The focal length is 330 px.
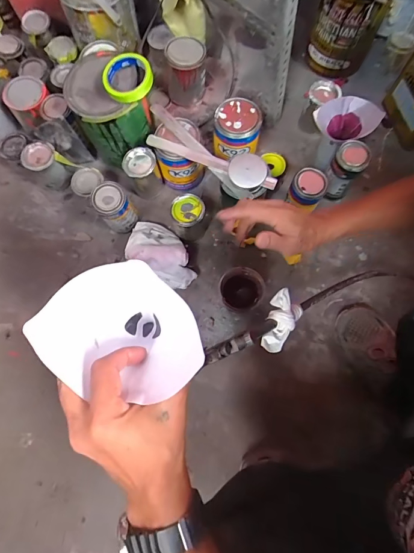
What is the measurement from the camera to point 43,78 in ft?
2.61

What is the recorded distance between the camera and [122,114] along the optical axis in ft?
2.14

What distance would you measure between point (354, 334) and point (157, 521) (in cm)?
53.8

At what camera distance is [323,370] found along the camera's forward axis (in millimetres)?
700

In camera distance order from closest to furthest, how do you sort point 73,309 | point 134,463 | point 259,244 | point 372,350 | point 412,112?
point 134,463
point 73,309
point 259,244
point 372,350
point 412,112

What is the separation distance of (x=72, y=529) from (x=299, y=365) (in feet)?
1.79

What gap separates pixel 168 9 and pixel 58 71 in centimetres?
29.3

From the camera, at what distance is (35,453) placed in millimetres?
684

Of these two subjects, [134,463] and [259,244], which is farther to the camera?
[259,244]

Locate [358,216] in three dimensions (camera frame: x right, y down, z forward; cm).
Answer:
(20.0, -7.9, 44.1)

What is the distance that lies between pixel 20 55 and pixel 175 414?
0.97 meters

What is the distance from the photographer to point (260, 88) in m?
0.83

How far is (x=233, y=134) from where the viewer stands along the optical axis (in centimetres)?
69.5

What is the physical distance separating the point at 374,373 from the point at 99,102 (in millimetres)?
774

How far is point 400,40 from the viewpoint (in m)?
0.74

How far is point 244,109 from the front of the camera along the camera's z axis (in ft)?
2.31

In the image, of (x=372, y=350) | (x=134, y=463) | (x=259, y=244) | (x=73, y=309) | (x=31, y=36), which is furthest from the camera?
(x=31, y=36)

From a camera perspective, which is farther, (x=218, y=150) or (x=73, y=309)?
(x=218, y=150)

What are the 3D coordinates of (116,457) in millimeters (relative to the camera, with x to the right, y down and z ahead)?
(-65, 130, 240)

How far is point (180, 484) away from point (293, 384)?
19.38 inches

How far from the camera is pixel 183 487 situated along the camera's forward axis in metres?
0.26

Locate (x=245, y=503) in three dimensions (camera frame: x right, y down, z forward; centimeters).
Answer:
(4.2, 24.6, 36.2)
